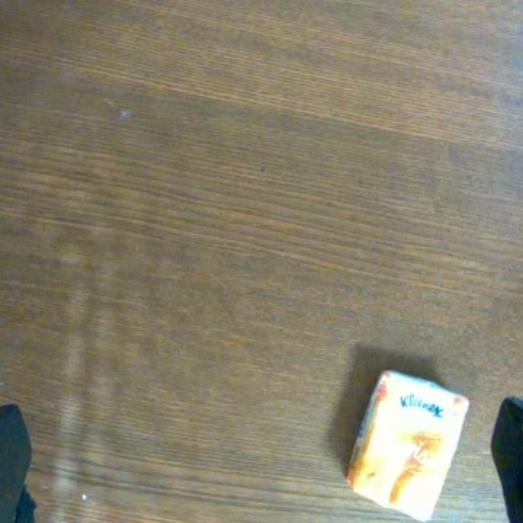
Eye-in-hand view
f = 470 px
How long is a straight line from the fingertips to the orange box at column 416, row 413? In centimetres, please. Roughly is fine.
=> 22 cm
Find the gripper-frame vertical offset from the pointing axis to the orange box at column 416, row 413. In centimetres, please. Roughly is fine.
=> down: 14 cm
